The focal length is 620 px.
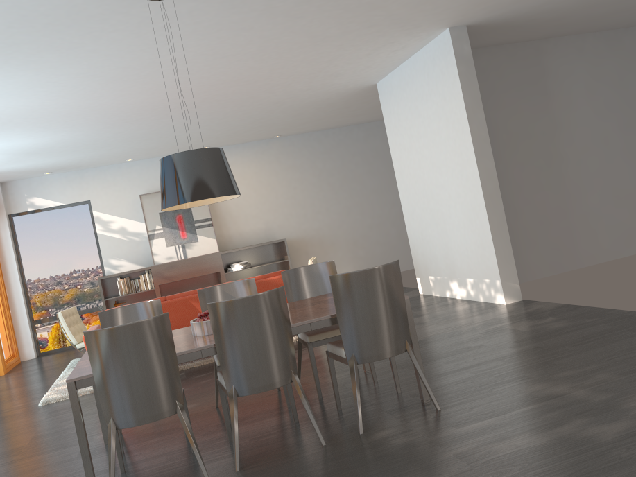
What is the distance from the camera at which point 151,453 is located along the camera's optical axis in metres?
4.17

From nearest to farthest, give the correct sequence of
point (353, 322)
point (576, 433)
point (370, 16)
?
point (576, 433), point (353, 322), point (370, 16)

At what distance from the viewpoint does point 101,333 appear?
3.36 metres

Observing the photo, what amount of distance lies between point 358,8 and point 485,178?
244 cm

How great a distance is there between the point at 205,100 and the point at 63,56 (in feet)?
9.04

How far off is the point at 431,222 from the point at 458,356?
11.0 feet

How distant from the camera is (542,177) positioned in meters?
8.28

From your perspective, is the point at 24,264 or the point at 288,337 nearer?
the point at 288,337

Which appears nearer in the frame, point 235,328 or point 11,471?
point 235,328

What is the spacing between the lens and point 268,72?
712 cm

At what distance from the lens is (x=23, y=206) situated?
35.7 feet

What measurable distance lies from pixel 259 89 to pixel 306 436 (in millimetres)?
5108

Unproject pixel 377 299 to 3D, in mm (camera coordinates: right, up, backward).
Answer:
(365, -371, -3778)

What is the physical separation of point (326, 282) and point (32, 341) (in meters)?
7.59

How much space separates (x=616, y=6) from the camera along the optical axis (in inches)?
293

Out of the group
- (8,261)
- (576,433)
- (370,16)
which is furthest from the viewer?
(8,261)

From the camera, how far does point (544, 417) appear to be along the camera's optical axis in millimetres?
3421

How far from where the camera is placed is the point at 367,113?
11.5m

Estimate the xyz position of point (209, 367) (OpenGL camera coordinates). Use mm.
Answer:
(-1180, -1409, -6710)

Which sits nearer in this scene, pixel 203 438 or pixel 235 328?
pixel 235 328

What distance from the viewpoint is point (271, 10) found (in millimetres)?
5176

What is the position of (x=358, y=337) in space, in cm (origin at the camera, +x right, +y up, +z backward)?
(25, -61, -381)

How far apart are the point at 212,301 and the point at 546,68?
19.4 feet
